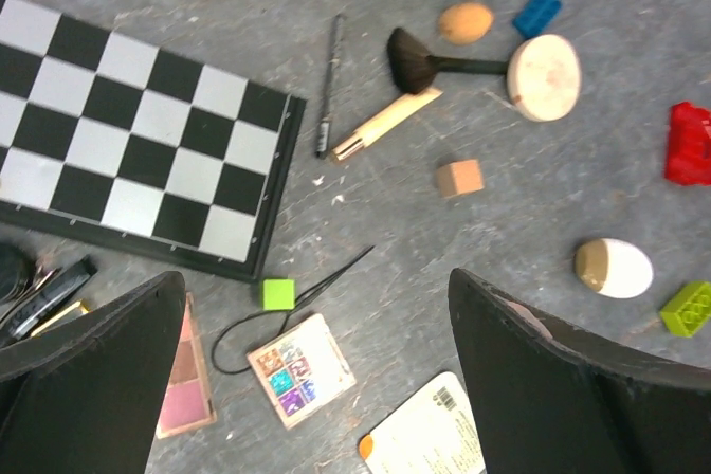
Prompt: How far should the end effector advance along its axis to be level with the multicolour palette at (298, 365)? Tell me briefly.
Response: Something like 7.0cm.

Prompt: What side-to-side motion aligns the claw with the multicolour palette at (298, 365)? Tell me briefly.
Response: 1.6cm left, more or less.

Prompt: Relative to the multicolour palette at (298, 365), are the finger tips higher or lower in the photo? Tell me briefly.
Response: In the photo, the finger tips appear higher than the multicolour palette at (298, 365).

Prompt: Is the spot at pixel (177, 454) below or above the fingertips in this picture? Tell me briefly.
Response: In the picture, the spot at pixel (177, 454) is below the fingertips.

